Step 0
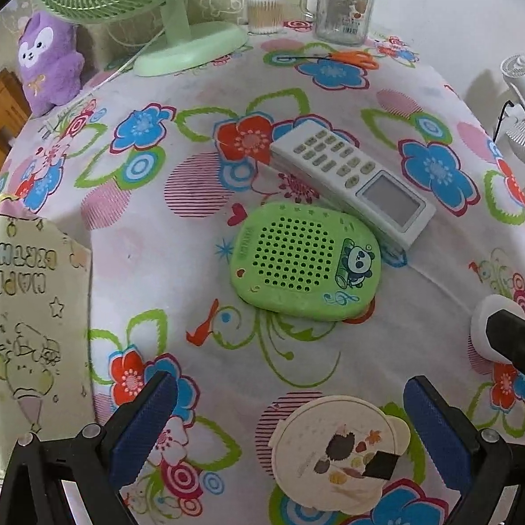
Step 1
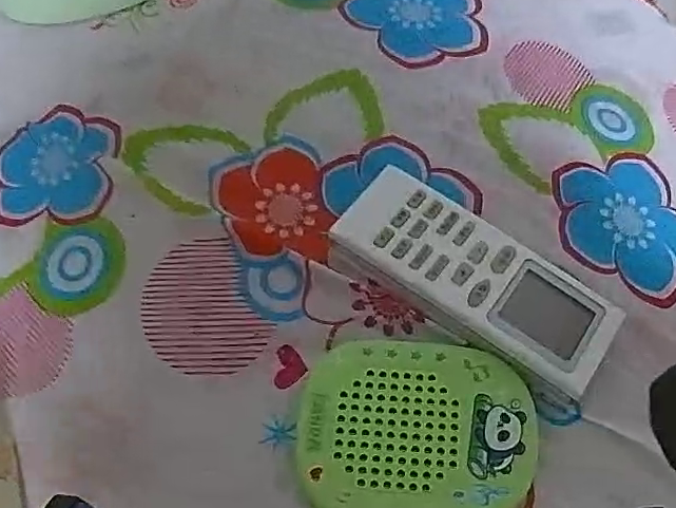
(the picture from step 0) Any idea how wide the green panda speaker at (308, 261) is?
9.3 cm, roughly.
